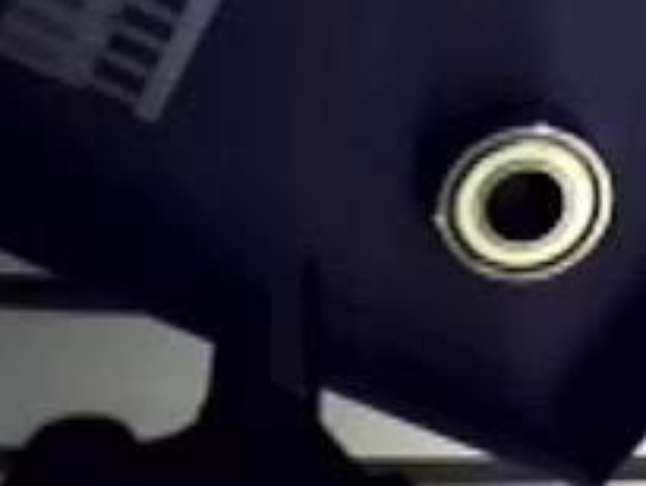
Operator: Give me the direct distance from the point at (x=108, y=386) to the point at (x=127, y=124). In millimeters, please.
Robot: 71 mm
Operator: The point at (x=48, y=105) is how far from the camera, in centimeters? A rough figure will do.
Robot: 23 cm
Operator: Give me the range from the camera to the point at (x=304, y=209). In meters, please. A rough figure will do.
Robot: 0.24 m
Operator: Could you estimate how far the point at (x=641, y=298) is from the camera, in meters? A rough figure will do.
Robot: 0.25 m
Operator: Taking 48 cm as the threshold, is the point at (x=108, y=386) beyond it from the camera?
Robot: nope
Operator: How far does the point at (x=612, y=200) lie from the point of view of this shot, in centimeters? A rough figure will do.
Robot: 24 cm
